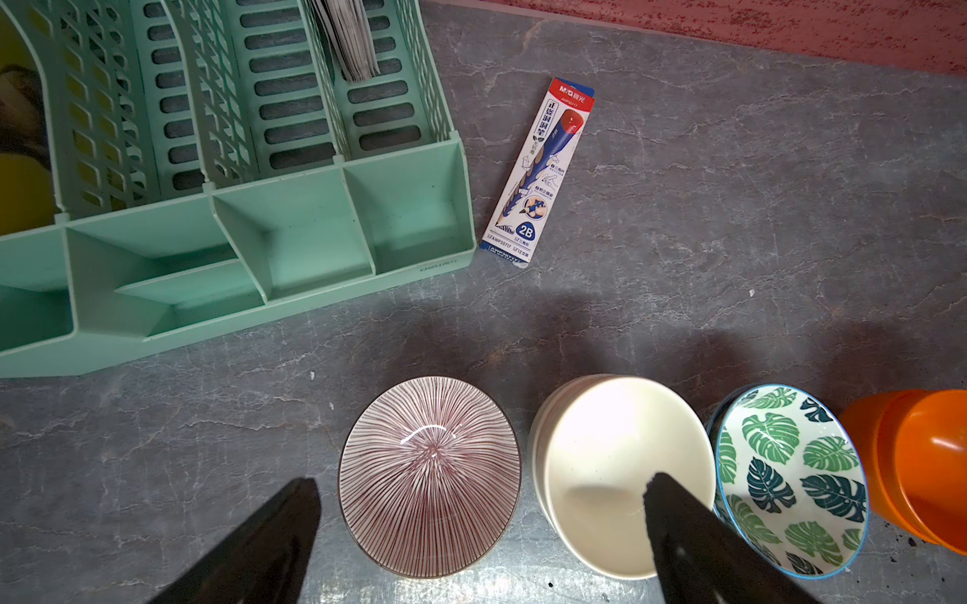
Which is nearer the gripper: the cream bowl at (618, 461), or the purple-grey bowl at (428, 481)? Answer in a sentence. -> Pretty sure it's the purple-grey bowl.
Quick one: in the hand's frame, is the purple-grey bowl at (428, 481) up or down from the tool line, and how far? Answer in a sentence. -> Go 5.5 inches down.
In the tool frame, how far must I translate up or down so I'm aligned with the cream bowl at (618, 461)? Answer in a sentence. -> Move the gripper 5.4 inches down.
